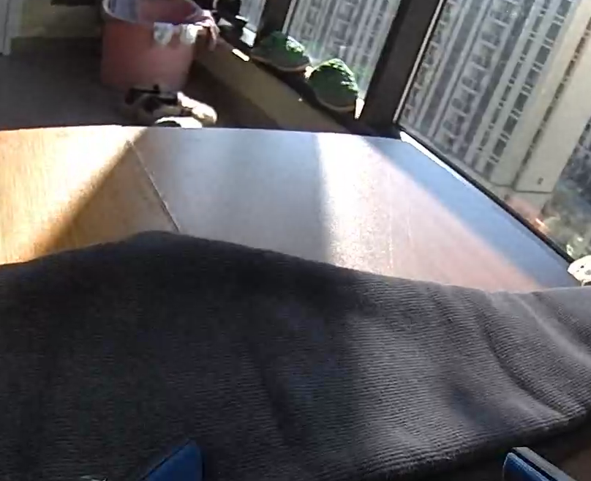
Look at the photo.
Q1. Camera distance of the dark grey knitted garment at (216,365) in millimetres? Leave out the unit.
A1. 195

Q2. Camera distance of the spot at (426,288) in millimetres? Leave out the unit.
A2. 260

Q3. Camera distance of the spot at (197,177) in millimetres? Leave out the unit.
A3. 329

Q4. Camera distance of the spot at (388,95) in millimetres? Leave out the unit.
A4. 1493

